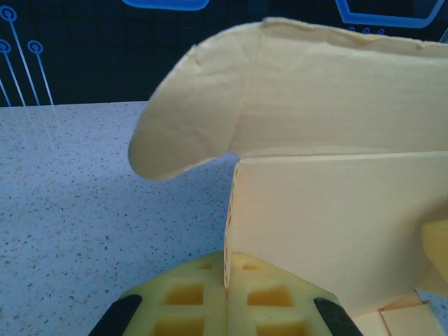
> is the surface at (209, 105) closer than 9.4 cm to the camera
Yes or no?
yes
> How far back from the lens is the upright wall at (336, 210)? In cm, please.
around 10.5 cm
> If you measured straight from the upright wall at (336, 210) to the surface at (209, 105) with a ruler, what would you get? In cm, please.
around 7.0 cm
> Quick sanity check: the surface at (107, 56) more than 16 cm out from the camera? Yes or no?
yes
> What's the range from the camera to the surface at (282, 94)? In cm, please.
around 6.8 cm
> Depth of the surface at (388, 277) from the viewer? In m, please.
around 0.160 m
